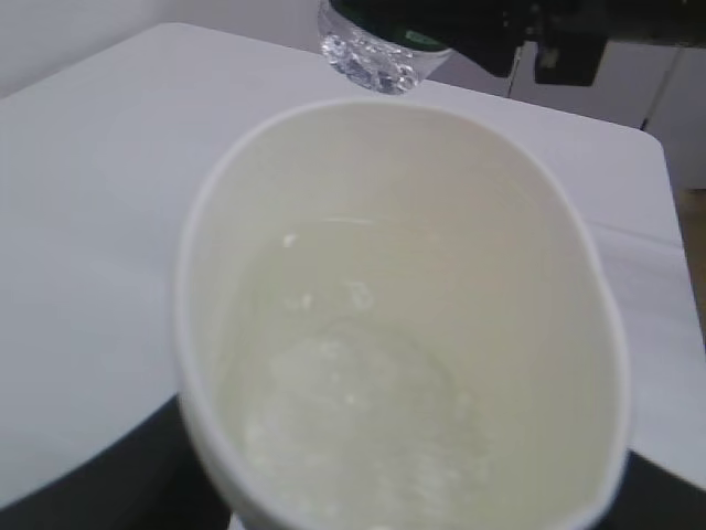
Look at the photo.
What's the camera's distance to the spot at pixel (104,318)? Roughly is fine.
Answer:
31 cm
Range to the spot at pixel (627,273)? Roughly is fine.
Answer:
39 cm
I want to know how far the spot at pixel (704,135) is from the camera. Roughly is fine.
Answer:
173 cm
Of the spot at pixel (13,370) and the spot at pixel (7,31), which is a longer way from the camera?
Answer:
the spot at pixel (7,31)
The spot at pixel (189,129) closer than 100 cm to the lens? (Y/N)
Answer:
Y
